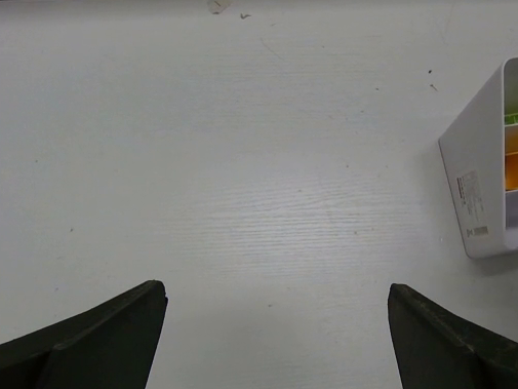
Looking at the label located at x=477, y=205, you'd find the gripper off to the left in this shot.
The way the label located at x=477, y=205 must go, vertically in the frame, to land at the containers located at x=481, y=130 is up.
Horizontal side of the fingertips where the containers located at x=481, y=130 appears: right
